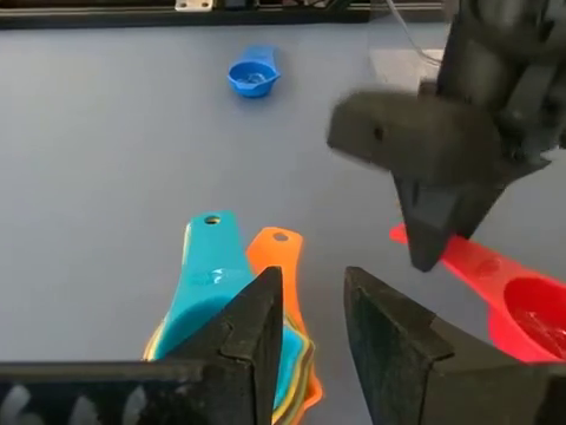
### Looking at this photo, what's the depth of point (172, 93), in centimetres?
Looking through the camera, point (172, 93) is about 43.4 cm away.

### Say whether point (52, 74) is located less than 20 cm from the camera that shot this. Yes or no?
No

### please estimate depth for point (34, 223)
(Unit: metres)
Point (34, 223) lies at roughly 0.309 m from the camera.

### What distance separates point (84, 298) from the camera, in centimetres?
The depth of point (84, 298) is 26.7 cm.

